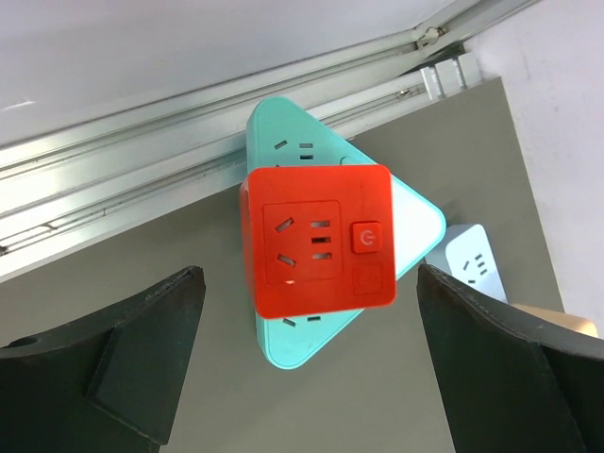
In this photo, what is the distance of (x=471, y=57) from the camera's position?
0.328 meters

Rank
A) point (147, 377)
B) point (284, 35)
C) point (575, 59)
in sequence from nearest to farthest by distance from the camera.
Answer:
1. point (147, 377)
2. point (284, 35)
3. point (575, 59)

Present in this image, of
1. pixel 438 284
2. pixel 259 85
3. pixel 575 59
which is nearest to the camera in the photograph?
pixel 438 284

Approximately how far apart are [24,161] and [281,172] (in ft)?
0.500

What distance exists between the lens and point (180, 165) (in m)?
0.220

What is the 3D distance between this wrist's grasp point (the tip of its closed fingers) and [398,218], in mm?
85

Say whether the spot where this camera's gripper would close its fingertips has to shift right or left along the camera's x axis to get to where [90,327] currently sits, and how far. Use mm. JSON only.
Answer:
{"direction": "left", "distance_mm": 52}

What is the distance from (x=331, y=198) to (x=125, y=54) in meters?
0.110

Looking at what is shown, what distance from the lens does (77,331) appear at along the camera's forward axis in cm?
8.4

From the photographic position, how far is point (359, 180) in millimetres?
144

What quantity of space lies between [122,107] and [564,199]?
0.356 metres

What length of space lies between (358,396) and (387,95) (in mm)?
226

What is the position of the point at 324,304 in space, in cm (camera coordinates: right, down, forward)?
(0.7, 3.0, 14.4)

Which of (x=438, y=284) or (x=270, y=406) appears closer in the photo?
(x=438, y=284)

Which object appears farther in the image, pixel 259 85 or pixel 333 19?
pixel 259 85

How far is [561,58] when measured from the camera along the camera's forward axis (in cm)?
28.1

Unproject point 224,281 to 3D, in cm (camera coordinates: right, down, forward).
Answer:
(-4.9, 3.3, 22.0)

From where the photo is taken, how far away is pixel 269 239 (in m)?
0.139

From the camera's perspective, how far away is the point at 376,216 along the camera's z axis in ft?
0.477

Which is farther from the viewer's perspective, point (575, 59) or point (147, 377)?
point (575, 59)

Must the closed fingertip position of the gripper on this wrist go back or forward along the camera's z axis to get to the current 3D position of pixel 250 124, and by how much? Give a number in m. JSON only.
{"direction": "forward", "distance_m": 0.040}

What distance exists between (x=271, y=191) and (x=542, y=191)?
0.997 ft

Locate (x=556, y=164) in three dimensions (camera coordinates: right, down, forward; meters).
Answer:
(0.217, -0.054, 0.317)

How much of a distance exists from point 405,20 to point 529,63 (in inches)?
4.52

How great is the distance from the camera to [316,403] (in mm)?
247

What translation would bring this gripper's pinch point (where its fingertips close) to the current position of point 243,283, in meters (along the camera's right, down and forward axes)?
(-0.040, 0.015, 0.076)

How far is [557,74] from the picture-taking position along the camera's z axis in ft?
0.945
